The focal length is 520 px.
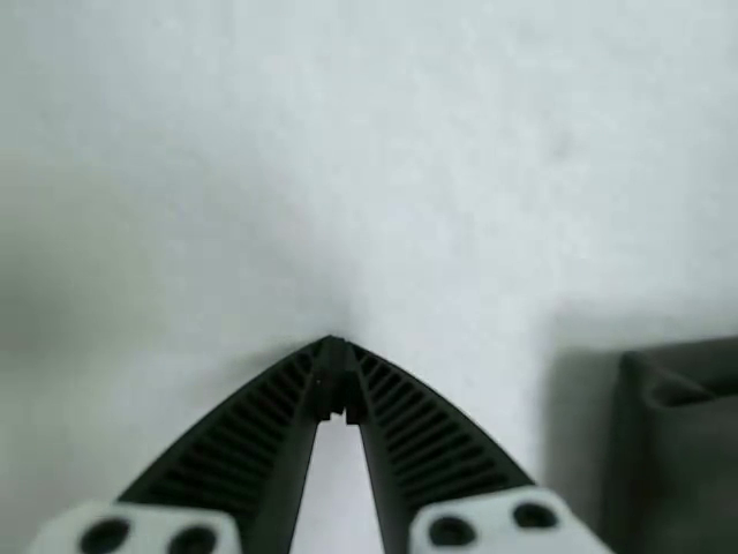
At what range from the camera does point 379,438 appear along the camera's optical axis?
0.095 m

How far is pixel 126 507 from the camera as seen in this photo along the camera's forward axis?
0.074m

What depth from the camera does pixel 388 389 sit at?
0.109 metres

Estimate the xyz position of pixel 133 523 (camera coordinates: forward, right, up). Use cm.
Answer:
(7.2, -3.0, -3.4)

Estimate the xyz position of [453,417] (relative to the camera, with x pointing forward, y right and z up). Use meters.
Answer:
(0.097, 0.018, -0.027)

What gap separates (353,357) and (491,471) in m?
0.043

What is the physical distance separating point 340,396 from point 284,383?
0.018m

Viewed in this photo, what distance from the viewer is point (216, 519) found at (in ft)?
0.238

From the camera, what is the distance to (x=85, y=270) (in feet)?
0.411

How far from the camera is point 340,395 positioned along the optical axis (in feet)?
0.395

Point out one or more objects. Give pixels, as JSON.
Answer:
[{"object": "dark shirt", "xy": [680, 439]}]

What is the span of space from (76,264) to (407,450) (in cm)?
8.8

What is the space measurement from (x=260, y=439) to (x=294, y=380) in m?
0.021

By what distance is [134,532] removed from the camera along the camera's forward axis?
0.231 feet

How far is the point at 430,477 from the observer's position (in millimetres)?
86
